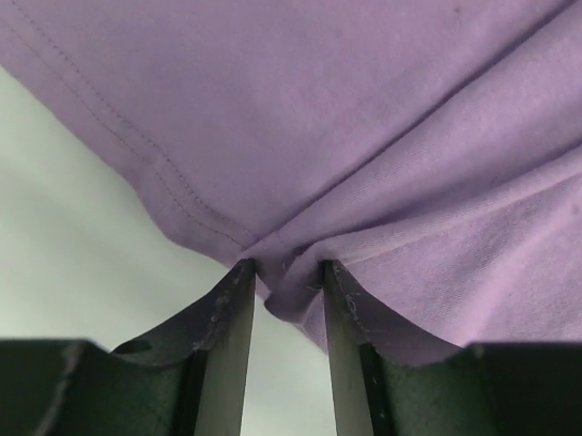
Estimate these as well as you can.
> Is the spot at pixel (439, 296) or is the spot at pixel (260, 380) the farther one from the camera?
The spot at pixel (260, 380).
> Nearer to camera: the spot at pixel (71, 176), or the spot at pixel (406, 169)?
The spot at pixel (406, 169).
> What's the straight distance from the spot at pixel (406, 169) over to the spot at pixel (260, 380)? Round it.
About 12 centimetres.
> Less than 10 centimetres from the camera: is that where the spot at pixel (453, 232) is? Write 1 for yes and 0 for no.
0
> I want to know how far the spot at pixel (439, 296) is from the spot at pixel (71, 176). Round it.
About 14 centimetres.
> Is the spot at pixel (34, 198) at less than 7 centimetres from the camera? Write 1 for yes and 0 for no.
0
